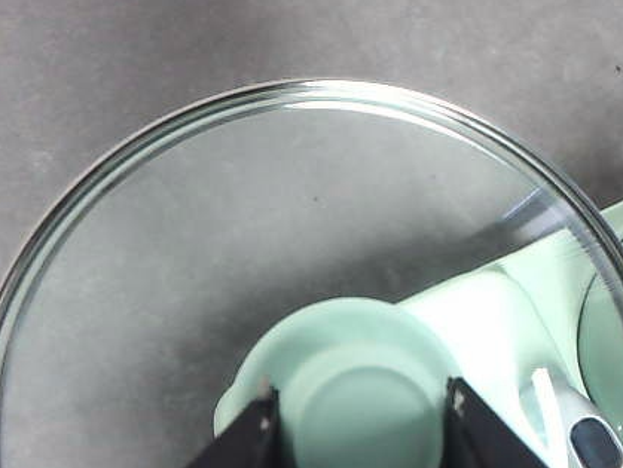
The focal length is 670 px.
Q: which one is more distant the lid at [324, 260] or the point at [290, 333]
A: lid at [324, 260]
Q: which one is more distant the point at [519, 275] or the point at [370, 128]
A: point at [370, 128]
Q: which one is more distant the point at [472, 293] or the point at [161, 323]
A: point at [161, 323]
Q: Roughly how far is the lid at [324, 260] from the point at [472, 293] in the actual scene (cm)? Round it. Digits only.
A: 12
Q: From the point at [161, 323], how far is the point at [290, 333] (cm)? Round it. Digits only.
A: 29
